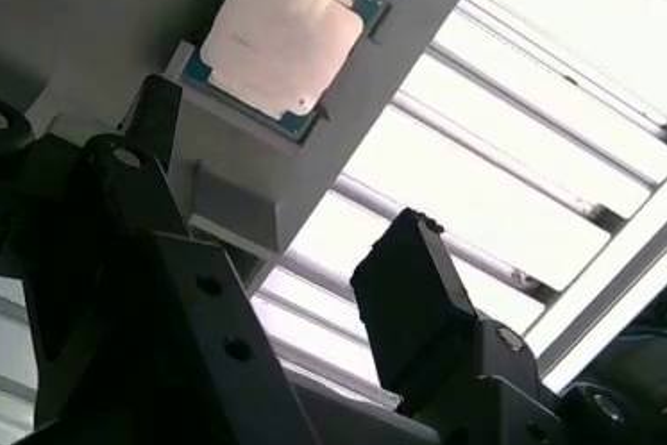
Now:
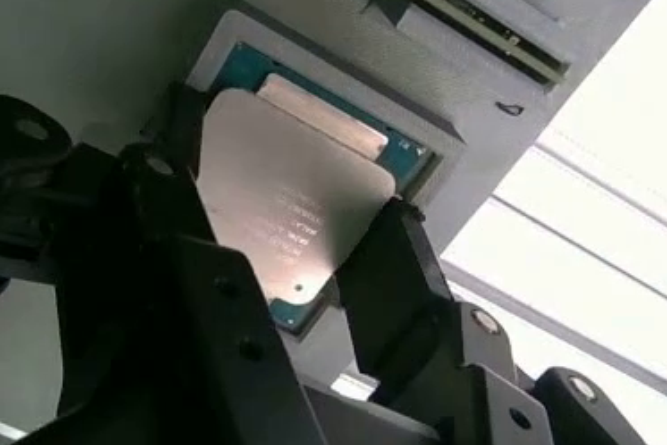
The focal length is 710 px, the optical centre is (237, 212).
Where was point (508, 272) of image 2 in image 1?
[445, 106]
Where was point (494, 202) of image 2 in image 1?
[432, 52]
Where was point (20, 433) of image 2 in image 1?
hidden
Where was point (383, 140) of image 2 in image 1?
out of view
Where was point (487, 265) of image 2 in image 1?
[430, 101]
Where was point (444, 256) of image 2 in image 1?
[400, 94]
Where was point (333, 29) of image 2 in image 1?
out of view
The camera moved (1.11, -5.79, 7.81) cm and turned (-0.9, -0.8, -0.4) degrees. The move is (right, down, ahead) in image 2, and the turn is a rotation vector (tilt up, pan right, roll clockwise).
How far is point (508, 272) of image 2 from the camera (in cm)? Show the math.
In image 1: (445, 106)
Lens distortion: small
With the camera's turn undone = (445, 106) rotated by (0.9, 0.8, 0.4) degrees = (457, 96)
Disparity in y = 96 - 272 = -176 px
Pixels from centre = 96 - 212 = -116 px
Depth = (focal length * move down - pixels from centre * move ahead) / disparity = (710 * (-5.79) - (-116) * 7.81) / (-176) = (-4110.9 - (-905.96)) / (-176) = -3204.94 / (-176) = 18.2 cm
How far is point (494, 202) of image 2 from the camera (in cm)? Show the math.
In image 1: (432, 52)
Lens distortion: small
With the camera's turn undone = (432, 52) rotated by (0.9, 0.8, 0.4) degrees = (445, 41)
Disparity in y = 41 - 202 = -161 px
Pixels from centre = 41 - 212 = -171 px
Depth = (focal length * move down - pixels from centre * move ahead) / disparity = (710 * (-5.79) - (-171) * 7.81) / (-161) = (-4110.9 - (-1335.51)) / (-161) = -2775.39 / (-161) = 17.2 cm
